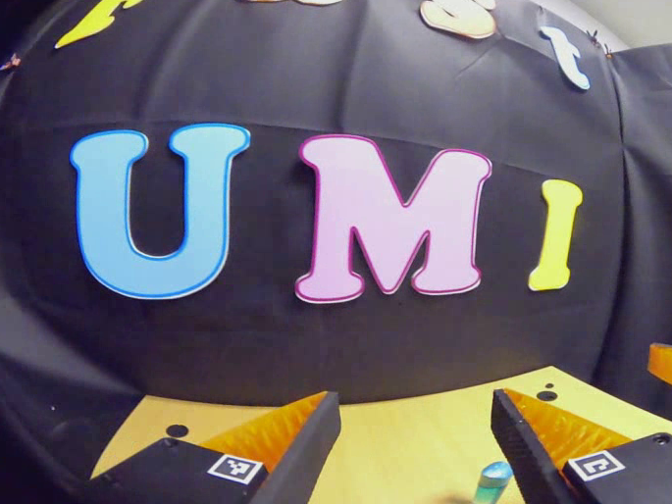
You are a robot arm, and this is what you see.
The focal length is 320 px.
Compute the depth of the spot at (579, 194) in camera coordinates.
56.0 cm.

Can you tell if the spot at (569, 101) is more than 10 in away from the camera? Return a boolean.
True

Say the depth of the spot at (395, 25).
45.4 cm.

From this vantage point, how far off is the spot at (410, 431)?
52.2 cm.

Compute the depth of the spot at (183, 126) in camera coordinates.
43.3 cm.

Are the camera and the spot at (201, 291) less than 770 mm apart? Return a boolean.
True

